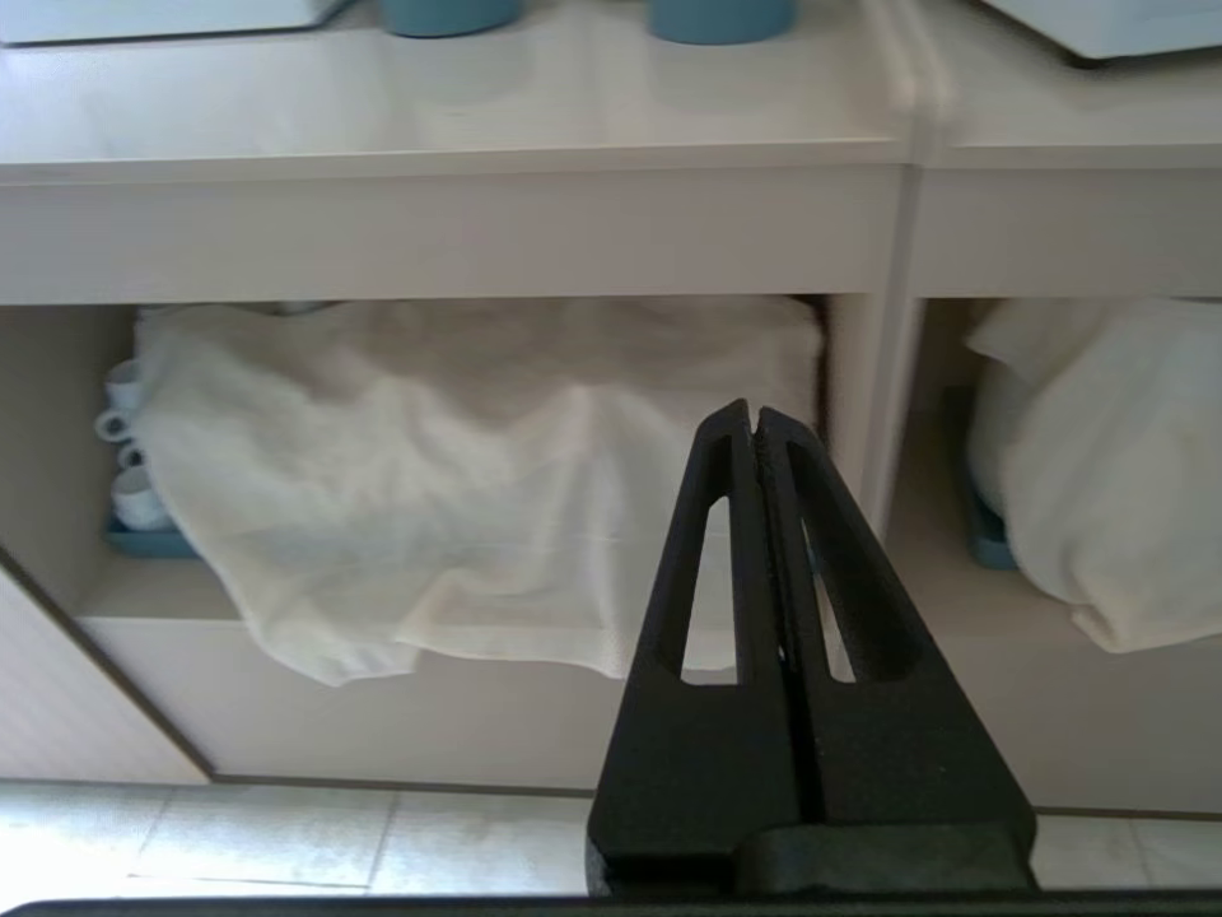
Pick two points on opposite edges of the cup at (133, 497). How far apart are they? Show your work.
Real size ~ 7.2 cm
Opposite edges: (121, 473), (150, 530)
Apparent size = sqrt((150 - 121)**2 + (530 - 473)**2) = 64 px
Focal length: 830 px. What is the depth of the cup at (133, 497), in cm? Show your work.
Depth = focal length * real size / apparent size = 830 * 7.2 / 64 = 93.4 cm
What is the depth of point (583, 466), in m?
0.799
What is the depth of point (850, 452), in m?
0.681
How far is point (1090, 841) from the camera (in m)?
1.050
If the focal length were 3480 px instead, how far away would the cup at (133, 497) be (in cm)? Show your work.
Depth = focal length * real size / apparent size = 3480 * 7.2 / 64 = 391.5 cm
